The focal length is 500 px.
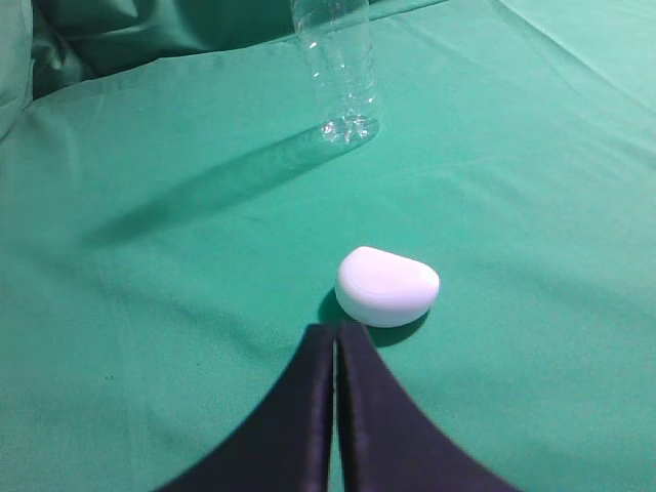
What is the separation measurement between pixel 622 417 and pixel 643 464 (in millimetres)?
21

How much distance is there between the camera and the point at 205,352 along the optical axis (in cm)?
30.6

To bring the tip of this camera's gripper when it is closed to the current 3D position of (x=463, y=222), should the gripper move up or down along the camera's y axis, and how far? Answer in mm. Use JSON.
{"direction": "up", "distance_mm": 36}

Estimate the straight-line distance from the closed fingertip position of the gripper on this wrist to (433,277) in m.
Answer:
0.17

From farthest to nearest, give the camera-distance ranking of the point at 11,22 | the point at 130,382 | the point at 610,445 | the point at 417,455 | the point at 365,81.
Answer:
the point at 11,22, the point at 365,81, the point at 130,382, the point at 610,445, the point at 417,455

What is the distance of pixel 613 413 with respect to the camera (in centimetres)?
23.4

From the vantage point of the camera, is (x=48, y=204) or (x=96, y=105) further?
(x=96, y=105)

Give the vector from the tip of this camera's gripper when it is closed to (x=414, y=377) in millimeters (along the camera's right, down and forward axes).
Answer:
(43, 47, 147)

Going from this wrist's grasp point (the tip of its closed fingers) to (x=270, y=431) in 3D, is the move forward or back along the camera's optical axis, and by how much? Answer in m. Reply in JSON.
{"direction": "back", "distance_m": 0.046}

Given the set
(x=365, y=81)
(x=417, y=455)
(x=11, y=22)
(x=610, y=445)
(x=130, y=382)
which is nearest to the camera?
(x=417, y=455)

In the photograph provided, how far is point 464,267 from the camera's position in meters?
0.31

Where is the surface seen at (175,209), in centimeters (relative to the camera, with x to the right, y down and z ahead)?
(-12.4, -1.6, 41.2)

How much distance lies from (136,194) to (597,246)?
0.35m

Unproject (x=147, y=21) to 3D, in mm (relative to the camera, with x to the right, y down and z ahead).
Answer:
(-210, -242, 591)

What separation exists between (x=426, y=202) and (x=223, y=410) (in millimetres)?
190

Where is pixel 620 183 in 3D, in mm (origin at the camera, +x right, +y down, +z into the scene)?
(189, -29, 329)

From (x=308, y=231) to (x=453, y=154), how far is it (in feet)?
0.42

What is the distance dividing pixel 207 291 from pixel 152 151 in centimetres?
20.6

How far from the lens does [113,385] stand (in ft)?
1.00

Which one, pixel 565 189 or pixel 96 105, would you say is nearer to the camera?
pixel 565 189

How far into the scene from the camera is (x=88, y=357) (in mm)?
324

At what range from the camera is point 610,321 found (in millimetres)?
265

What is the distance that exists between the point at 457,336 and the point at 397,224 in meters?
0.10

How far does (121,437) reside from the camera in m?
0.28

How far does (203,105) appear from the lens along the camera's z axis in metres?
0.53

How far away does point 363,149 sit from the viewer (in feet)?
1.37

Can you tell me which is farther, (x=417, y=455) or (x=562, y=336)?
(x=562, y=336)
